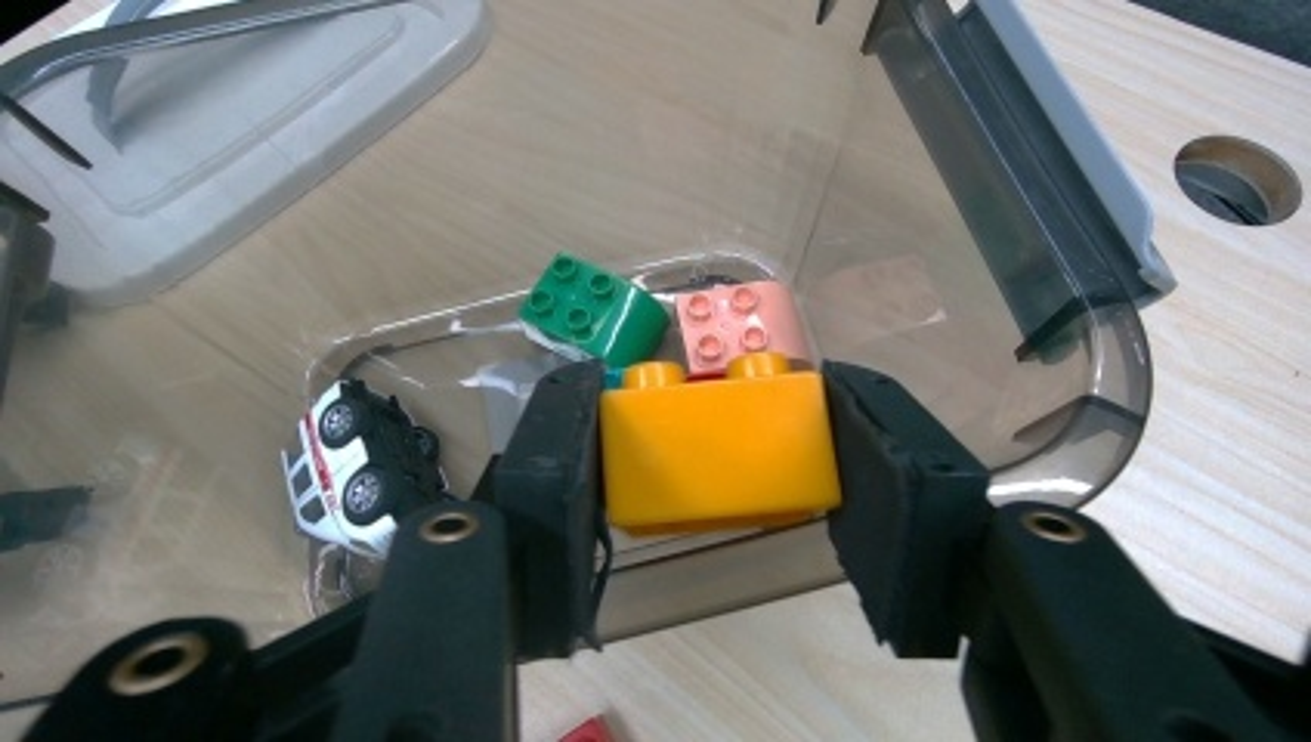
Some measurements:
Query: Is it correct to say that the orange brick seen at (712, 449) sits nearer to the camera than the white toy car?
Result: Yes.
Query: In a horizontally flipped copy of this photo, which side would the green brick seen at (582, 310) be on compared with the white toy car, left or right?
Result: Left.
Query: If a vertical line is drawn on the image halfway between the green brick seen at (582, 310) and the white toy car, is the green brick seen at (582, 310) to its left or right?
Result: Right.
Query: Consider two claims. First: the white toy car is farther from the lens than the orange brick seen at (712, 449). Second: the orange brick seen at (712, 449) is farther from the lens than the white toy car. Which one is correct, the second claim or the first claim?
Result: The first claim.
